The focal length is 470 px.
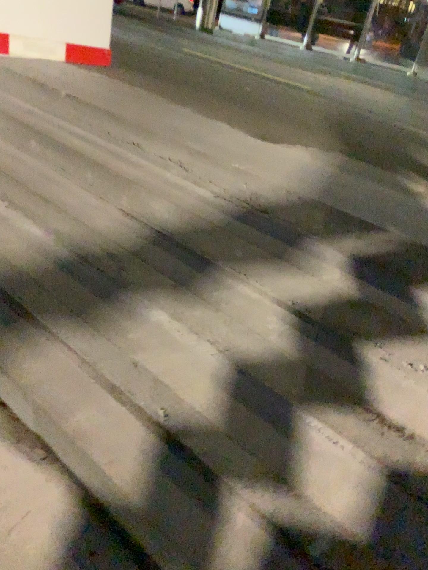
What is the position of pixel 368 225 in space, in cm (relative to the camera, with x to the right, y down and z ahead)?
(62, -22, 190)

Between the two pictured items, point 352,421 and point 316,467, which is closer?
point 316,467

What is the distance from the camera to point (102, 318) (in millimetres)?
1822

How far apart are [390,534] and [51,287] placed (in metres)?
1.53

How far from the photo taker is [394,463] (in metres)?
1.40

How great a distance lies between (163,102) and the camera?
3.28m

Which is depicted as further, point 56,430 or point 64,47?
point 64,47

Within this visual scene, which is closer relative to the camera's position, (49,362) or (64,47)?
(49,362)

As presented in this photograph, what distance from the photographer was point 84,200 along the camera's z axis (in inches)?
91.0

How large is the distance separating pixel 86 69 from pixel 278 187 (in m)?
2.71

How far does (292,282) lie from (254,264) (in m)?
0.19

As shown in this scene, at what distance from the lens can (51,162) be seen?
8.44 feet

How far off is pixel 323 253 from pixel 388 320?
1.25 feet

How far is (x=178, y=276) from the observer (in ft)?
6.15

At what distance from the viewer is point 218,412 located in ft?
4.99

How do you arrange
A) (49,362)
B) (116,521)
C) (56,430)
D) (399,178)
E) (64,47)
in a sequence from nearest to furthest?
(116,521)
(56,430)
(49,362)
(399,178)
(64,47)

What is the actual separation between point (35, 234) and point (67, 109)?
1.03 metres

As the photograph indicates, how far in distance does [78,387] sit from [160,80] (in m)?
3.69

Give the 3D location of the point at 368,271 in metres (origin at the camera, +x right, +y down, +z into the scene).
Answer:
(0.59, -0.03, 1.80)

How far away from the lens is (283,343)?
1633 millimetres

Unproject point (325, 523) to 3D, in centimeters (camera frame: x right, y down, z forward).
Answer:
(31, 67, 128)

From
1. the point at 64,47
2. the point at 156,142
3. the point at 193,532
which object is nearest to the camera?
the point at 193,532

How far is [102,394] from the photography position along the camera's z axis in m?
1.67
